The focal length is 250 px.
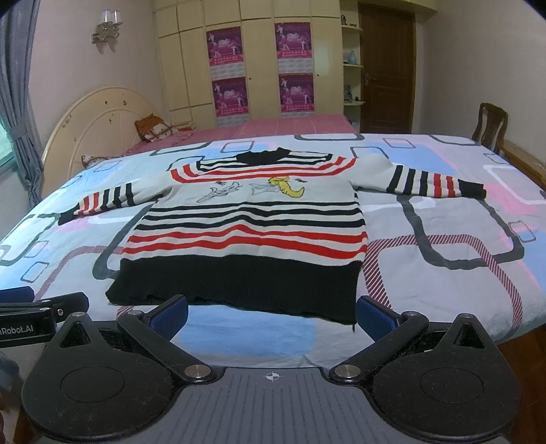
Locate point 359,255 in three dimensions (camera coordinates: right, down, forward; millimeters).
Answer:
(113, 25, 322)

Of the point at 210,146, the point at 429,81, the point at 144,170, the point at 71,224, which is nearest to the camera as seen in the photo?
the point at 71,224

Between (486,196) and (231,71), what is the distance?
8.762ft

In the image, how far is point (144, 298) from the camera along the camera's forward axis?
305mm

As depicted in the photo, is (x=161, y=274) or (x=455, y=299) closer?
(x=455, y=299)

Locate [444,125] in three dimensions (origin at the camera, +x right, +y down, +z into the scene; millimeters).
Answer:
(2008, -1307, 2289)

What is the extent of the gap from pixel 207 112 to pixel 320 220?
8.738 feet

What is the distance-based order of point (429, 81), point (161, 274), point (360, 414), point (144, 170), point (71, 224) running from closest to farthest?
point (360, 414) < point (161, 274) < point (71, 224) < point (144, 170) < point (429, 81)

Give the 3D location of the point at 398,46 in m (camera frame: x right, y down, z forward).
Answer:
(1.589, -2.423, 2.275)

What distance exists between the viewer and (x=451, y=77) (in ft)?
6.17

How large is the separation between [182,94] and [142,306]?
2.83m

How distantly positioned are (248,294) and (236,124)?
271.4 cm

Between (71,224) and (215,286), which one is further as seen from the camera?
(71,224)

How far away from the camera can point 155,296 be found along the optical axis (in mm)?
309

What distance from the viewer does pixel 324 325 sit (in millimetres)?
261

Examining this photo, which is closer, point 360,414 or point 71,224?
point 360,414

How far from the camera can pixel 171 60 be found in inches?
84.28

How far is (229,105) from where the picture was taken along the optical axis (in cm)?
251.1

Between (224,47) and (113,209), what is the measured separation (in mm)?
2486

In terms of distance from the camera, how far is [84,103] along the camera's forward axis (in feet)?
3.89

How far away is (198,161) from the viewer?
69.4 cm

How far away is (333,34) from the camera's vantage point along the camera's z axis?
6.564ft

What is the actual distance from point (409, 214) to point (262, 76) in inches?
101.29
